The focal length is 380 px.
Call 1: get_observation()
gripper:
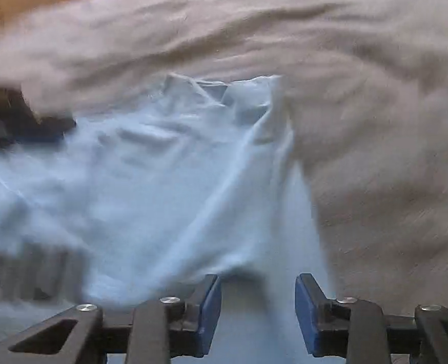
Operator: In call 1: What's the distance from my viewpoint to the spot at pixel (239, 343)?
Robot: Approx. 19.1 cm.
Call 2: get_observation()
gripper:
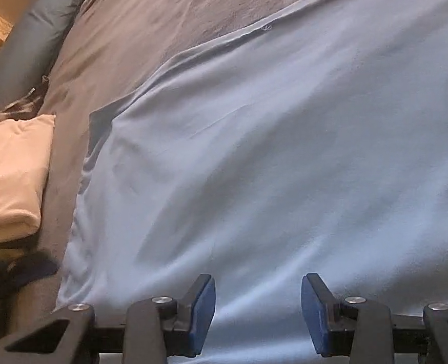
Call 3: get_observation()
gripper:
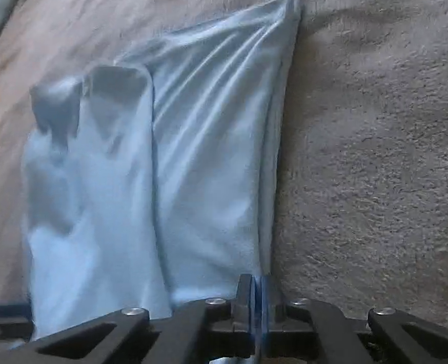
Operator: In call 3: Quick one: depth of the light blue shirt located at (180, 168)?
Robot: Approx. 21.7 cm.
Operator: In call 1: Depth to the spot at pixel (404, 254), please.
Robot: Approx. 20.3 cm.
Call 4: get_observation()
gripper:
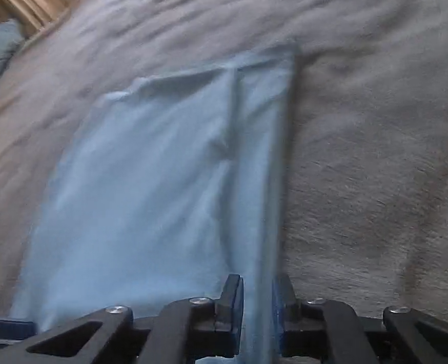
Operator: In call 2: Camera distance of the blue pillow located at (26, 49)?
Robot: Approx. 90.4 cm.
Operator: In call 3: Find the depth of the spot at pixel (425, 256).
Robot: Approx. 13.4 cm.
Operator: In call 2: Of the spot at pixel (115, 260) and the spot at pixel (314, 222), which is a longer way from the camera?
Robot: The spot at pixel (115, 260).
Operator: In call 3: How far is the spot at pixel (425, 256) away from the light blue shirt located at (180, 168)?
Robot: Approx. 13.8 cm.
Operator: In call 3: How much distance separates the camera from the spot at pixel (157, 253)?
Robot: Approx. 20.2 cm.
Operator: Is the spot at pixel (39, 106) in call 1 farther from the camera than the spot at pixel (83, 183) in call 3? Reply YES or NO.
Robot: YES.
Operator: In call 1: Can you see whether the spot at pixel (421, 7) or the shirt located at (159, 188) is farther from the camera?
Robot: The spot at pixel (421, 7).
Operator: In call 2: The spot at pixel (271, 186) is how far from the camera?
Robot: Approx. 22.0 cm.
